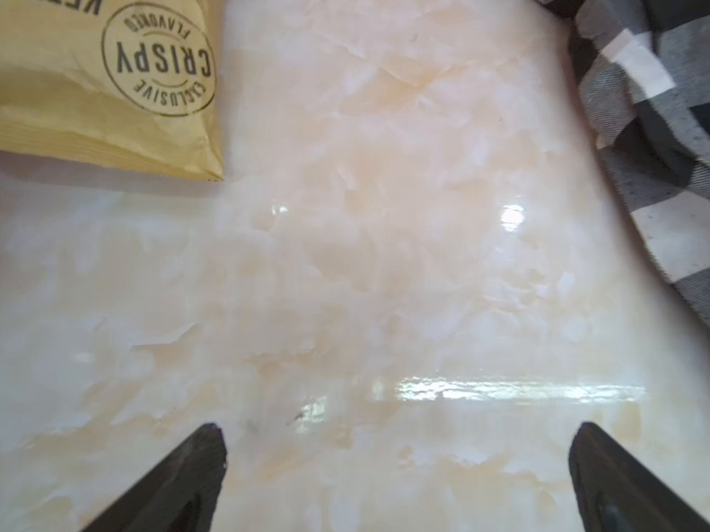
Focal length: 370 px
Prompt: Left or right: where is the chip bag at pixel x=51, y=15 relative to the jaws?
Response: Left.

Prompt: How far in front of the tool tip does the chip bag sit along the gripper's axis, ignoring sideways offset?
Response: 10.3 cm.

Prompt: Relative to the claw's center line in the wrist camera, how far up or down is the chip bag?
Response: 9.4 cm up.

